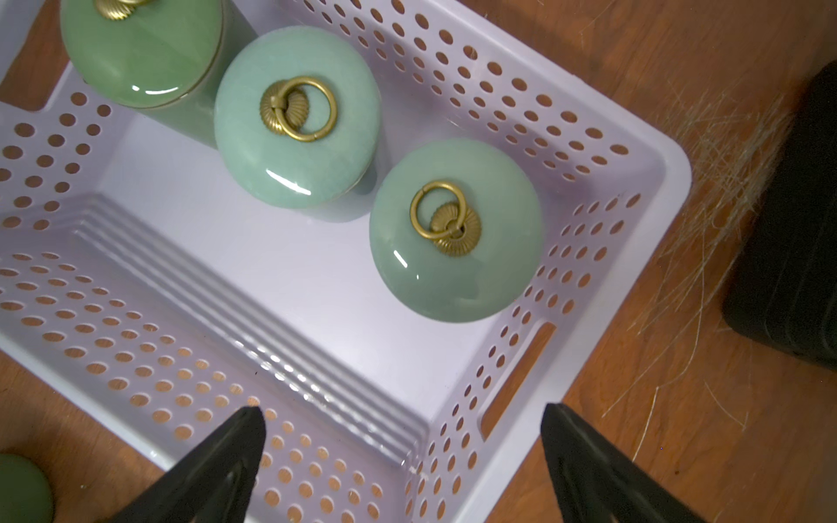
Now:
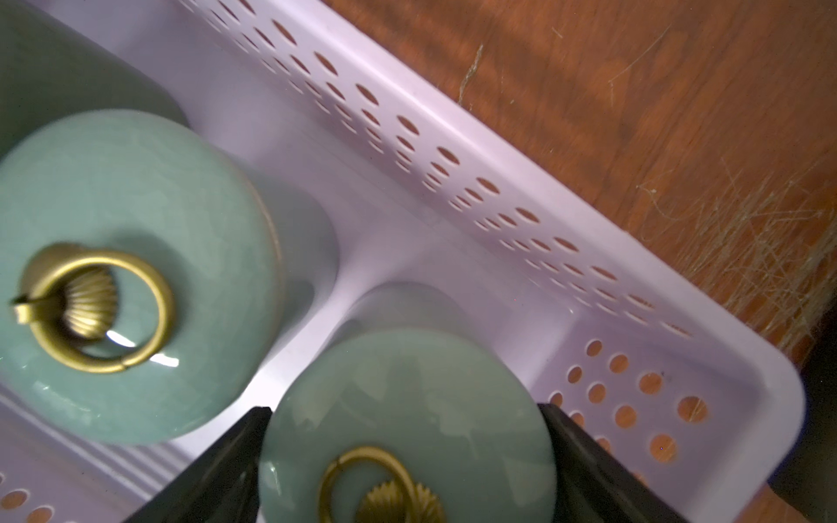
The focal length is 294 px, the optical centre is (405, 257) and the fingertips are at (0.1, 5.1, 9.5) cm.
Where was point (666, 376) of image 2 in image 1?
[620, 195]
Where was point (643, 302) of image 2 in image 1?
[595, 134]
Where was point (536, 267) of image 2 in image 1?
[533, 156]
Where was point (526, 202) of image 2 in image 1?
[518, 69]
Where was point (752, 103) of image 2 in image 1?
[687, 40]
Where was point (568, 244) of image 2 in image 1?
[544, 99]
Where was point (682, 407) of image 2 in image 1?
[628, 203]
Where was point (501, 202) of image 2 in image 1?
[503, 81]
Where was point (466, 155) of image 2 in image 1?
[481, 45]
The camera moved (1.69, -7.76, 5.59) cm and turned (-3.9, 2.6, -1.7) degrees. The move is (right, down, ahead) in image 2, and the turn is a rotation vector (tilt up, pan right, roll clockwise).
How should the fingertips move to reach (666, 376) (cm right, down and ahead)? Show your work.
In image 1: (620, 195)
Lens distortion: small
Corrected for the turn = (620, 195) rotated by (3.9, -2.6, 1.7) degrees = (605, 182)
Disparity in y = 182 − 376 = -194 px
Pixels from centre = 182 − 257 = -75 px
Depth = (focal length × move down − pixels from centre × move ahead) / disparity = (294 × (-7.76) − (-75) × 5.59) / (-194) = (-2281.44 − (-419.25)) / (-194) = -1862.19 / (-194) = 9.6 cm
Right of the camera ≈ 8.6 cm
Down from the camera ≈ 3.6 cm
From the fingertips = (right, down, depth) − fingertips = (8.6, 3.6, 9.6) − (0.1, 5.1, 9.5) = (8.5, -1.5, 0.1) cm
Between the fingers? no
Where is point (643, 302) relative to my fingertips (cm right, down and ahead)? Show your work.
In image 1: (595, 134)
Lens distortion: small, but non-square pixels can throw off triangulation
Estimated depth ≈ 8.8 cm
Right of the camera = (x − centre x) × depth / focal length = (643 − 405) × 8.8 / 294 = 7.1 cm
Down from the camera = (y − centre y) × depth / focal length = (302 − 257) × 8.8 / 294 = 1.3 cm
From the fingertips = (right, down, depth) − fingertips = (7.1, 1.3, 8.8) − (0.1, 5.1, 9.5) = (7.0, -3.8, -0.7) cm
Between the fingers? no
